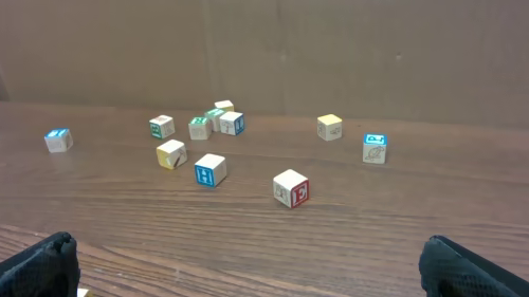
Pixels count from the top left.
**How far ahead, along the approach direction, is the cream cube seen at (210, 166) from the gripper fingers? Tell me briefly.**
31.2 centimeters along the approach axis.

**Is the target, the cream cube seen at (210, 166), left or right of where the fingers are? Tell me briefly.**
Left, judging by the image.

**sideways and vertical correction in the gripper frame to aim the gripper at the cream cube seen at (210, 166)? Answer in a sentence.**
Move 6.3 centimeters left and 16.1 centimeters down.

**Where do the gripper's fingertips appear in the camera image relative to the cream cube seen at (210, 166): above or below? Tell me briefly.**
The gripper's fingertips appear below the cream cube seen at (210, 166) in the camera image.

